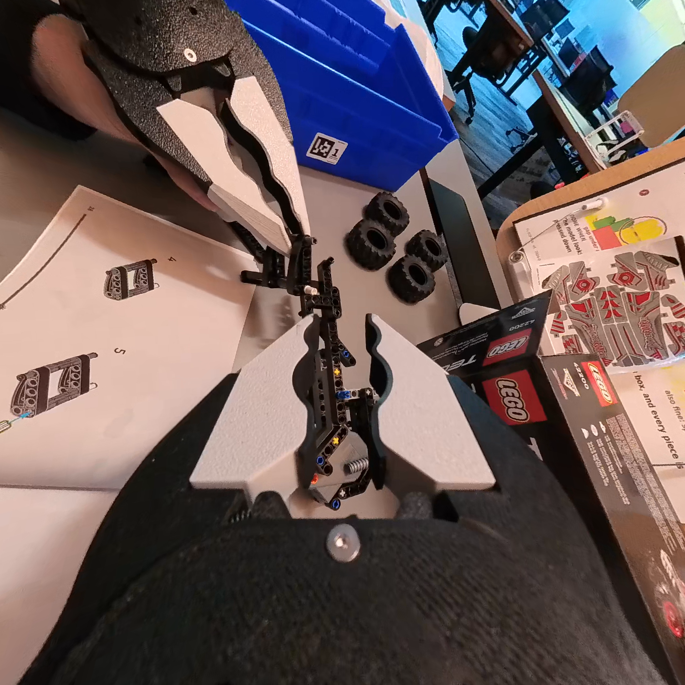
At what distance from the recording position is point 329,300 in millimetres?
198

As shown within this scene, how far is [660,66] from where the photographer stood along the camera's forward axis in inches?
48.70

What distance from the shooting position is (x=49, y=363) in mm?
149

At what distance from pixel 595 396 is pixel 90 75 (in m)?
0.343

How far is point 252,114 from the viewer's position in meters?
0.171

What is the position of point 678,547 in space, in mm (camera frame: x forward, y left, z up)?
(163, -191, -116)

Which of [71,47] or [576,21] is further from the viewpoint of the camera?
[576,21]

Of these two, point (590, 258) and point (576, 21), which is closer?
point (590, 258)

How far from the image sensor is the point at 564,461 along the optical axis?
0.152 metres

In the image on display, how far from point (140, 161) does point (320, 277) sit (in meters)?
0.182

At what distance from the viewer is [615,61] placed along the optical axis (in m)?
4.001

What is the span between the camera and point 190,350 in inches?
7.88

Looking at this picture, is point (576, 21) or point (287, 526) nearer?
point (287, 526)

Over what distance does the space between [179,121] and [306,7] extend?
355mm

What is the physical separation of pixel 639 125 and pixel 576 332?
1.806 metres

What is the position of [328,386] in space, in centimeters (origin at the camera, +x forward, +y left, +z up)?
(19.8, 1.0, -3.0)

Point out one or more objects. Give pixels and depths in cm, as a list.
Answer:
- blue bin (352, 92): 26.4 cm
- chassis (333, 404): 19.2 cm
- sticker sheet (615, 300): 25.0 cm

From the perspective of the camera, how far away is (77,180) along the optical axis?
20.5 centimetres
